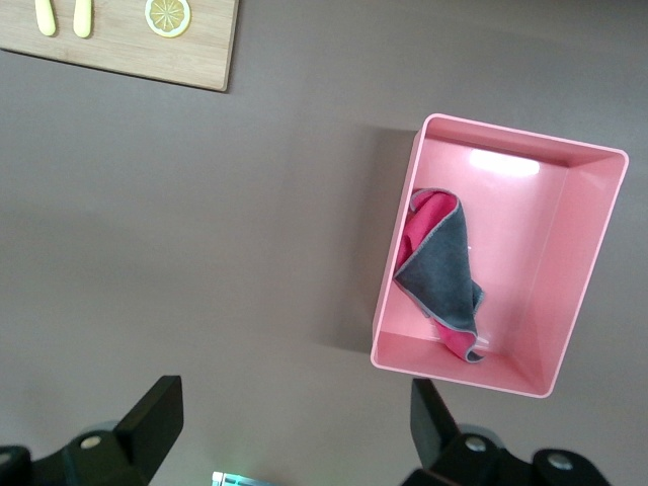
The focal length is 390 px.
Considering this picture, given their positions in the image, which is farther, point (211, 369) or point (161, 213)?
point (211, 369)

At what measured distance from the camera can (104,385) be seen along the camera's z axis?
0.64 m

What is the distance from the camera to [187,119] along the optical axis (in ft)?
1.83

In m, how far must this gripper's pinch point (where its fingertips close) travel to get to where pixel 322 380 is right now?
0.49

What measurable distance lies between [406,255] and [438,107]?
0.21 meters

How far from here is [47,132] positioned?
57.0cm

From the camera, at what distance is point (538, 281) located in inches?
22.78

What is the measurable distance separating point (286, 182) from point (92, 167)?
290mm

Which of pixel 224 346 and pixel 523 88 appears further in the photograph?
pixel 224 346

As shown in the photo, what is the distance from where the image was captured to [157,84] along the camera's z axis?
1.810ft

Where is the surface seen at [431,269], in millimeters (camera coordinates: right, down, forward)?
(149, 35, 556)

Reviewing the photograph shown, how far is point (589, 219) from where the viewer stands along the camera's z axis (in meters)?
0.49

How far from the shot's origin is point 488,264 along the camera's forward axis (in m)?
0.58

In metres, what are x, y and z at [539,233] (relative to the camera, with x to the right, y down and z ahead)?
(0.312, -0.017, 0.571)

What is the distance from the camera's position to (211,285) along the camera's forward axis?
23.81 inches

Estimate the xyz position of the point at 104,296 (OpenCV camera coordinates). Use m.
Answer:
(-0.350, 0.081, 0.614)

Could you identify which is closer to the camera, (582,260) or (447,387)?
(582,260)

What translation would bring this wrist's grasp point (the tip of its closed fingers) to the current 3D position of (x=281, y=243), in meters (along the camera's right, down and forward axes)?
(-0.056, -0.062, 0.424)

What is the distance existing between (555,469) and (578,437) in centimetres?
69.1

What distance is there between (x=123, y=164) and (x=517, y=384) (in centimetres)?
64.0

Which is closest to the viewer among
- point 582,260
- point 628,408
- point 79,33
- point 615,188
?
point 615,188

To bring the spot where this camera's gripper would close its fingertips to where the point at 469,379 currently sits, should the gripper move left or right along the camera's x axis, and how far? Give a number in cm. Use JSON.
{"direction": "right", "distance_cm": 20.0}

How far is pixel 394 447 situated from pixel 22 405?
62.8cm

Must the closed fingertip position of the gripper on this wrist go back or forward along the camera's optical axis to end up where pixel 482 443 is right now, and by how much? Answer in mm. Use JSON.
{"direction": "back", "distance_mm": 60}

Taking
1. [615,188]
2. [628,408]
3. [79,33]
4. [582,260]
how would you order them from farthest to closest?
[628,408]
[79,33]
[582,260]
[615,188]

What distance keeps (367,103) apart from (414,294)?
0.28 m

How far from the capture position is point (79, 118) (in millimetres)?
565
